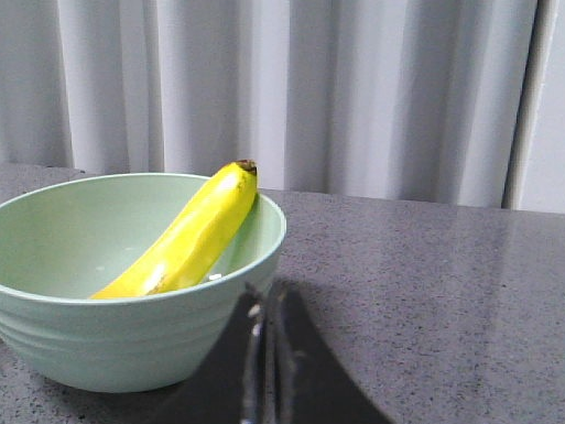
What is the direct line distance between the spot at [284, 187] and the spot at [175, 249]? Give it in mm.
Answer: The distance of the spot at [284, 187] from the spot at [175, 249] is about 354 millimeters.
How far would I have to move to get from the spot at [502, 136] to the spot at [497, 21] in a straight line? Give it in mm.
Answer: In the real scene, the spot at [502, 136] and the spot at [497, 21] are separated by 129 millimeters, point to point.
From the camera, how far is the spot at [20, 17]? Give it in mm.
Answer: The spot at [20, 17] appears at a camera distance of 711 millimeters.
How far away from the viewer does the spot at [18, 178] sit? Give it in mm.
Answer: Looking through the camera, the spot at [18, 178] is about 695 millimeters away.
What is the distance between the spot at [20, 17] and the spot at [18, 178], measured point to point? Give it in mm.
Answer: Going straight from the spot at [20, 17] to the spot at [18, 178] covers 221 millimeters.
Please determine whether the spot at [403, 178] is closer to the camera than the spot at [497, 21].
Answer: No
